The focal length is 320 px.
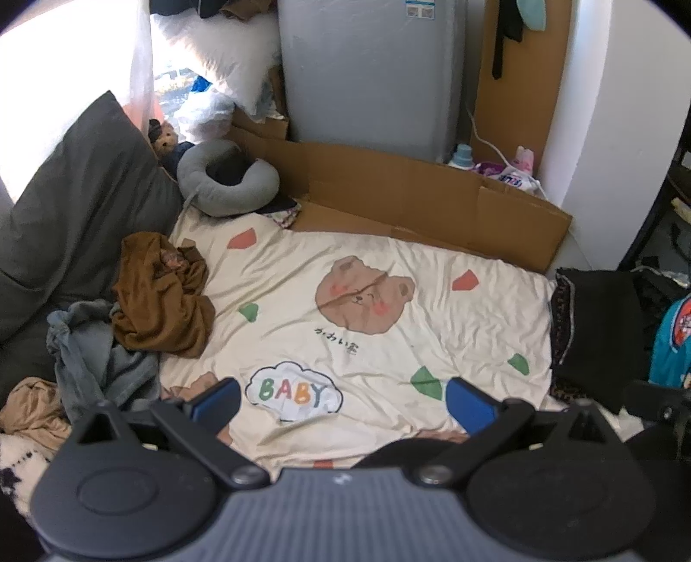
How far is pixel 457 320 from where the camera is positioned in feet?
2.133

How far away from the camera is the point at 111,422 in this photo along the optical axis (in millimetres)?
72

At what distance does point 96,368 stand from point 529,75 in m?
1.251

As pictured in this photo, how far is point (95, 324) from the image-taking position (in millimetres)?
532

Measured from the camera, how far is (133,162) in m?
0.626

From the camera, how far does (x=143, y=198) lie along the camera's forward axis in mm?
678

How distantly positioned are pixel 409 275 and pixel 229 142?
0.672 m

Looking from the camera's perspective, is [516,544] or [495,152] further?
[495,152]

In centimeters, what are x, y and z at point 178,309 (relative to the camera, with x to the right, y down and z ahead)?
(-34.1, 1.5, 60.7)

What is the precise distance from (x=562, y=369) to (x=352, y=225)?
0.679 metres

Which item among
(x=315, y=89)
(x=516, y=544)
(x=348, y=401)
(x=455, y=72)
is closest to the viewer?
(x=516, y=544)

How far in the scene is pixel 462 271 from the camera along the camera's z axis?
74.5 cm

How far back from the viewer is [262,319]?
2.208 ft

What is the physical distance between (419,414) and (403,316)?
8.73 inches

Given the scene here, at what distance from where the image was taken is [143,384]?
21.67 inches

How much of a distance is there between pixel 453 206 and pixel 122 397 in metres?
0.885

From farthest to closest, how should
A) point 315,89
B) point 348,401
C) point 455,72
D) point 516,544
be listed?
point 315,89 → point 455,72 → point 348,401 → point 516,544

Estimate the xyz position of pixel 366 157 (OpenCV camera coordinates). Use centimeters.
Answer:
(7.0, -39.6, 80.1)

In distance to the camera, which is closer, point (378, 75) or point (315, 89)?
point (378, 75)

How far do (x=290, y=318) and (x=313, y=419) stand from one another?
229 millimetres

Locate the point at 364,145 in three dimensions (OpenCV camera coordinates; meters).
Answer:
(0.068, -0.439, 0.809)

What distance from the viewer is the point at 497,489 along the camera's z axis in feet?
0.166
